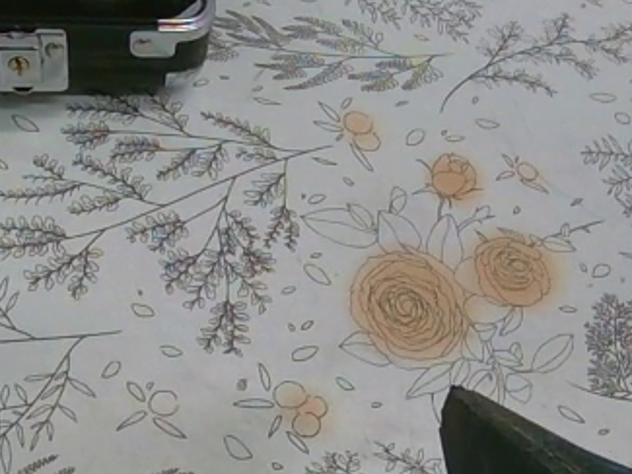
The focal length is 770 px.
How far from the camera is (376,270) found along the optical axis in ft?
0.821

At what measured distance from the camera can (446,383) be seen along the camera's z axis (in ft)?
0.773

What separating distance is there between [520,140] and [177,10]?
0.135m

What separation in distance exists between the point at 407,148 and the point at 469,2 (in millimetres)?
86

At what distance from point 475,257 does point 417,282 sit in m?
0.025

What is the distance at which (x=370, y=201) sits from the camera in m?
0.265

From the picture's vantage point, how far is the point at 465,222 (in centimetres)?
27.0

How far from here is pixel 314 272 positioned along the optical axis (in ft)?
0.800

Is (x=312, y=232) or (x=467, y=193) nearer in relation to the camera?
(x=312, y=232)

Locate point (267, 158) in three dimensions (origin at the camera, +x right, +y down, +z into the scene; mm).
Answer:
(-17, -26, 263)

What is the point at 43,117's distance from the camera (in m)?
0.248

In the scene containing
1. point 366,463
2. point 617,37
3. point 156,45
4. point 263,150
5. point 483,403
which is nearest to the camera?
point 483,403

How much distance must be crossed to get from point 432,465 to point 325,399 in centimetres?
3.6

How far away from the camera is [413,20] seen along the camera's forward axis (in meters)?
0.316

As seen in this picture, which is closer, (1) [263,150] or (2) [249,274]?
(2) [249,274]

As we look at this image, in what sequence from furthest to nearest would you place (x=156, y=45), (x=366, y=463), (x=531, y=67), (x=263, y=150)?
(x=531, y=67) > (x=263, y=150) > (x=156, y=45) > (x=366, y=463)

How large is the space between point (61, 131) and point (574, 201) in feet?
0.596

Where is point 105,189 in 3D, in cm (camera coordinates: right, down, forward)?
(-6.7, -1.5, 24.1)

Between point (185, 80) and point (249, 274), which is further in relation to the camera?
point (185, 80)

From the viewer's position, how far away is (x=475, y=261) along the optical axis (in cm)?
26.2

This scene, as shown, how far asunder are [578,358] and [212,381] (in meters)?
0.119

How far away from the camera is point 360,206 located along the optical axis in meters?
0.262

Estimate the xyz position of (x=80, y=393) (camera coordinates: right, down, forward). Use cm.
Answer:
(-6.5, 4.3, 20.4)
